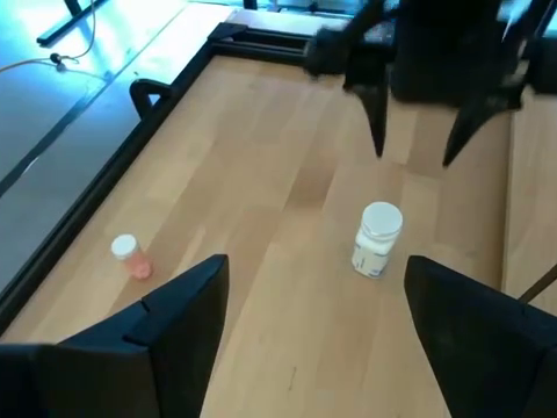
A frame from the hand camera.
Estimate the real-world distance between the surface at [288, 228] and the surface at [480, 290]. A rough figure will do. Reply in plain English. They're about 0.39 m apart.
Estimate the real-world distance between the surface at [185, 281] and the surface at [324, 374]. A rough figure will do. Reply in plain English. They're about 0.32 m apart.
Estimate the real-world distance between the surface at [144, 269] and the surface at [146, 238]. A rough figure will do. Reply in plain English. They're about 0.05 m apart.
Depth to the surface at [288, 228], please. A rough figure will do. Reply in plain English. Looks like 0.47 m.
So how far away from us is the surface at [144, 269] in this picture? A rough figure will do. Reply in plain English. About 0.43 m.
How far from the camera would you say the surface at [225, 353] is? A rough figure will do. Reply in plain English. It's roughly 0.38 m from the lens.
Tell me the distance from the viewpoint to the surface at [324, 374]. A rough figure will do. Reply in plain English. Depth: 0.36 m.
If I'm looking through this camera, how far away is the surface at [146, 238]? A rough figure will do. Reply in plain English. Depth: 0.47 m.
